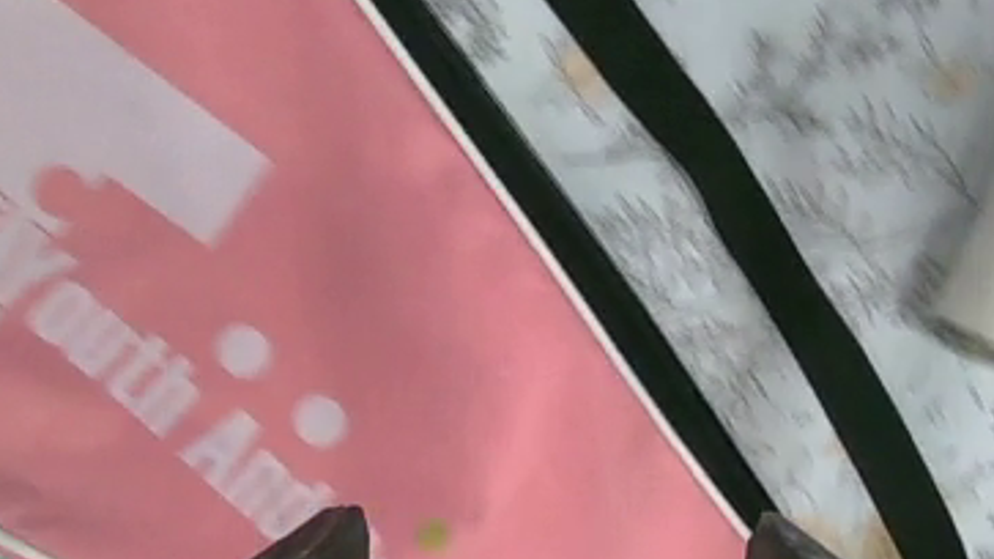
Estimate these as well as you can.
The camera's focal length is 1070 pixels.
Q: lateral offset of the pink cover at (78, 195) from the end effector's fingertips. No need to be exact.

4 in left

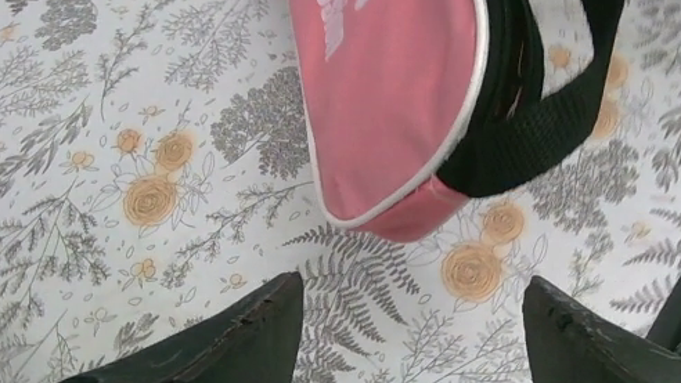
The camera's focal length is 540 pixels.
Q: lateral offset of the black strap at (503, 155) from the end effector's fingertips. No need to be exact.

1 in right

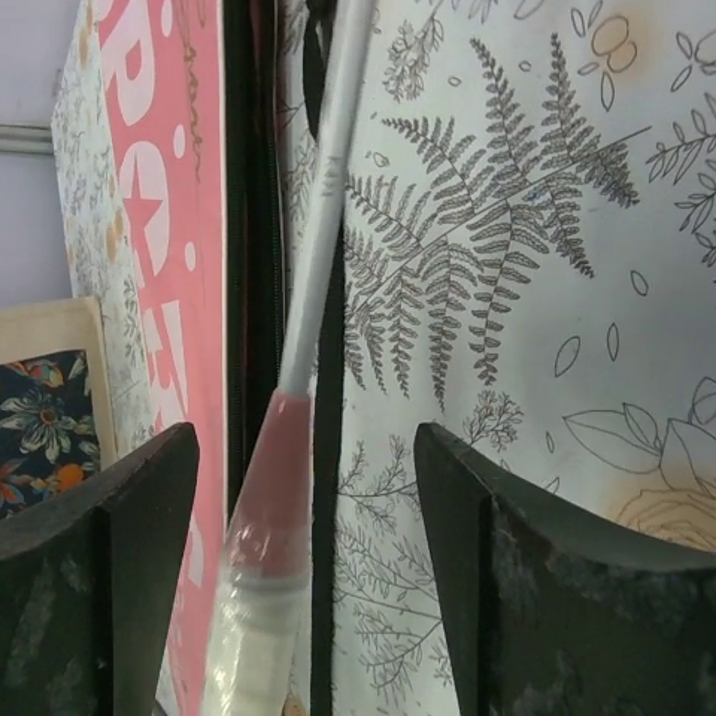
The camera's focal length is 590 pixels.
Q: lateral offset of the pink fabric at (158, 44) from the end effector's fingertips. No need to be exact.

3 in left

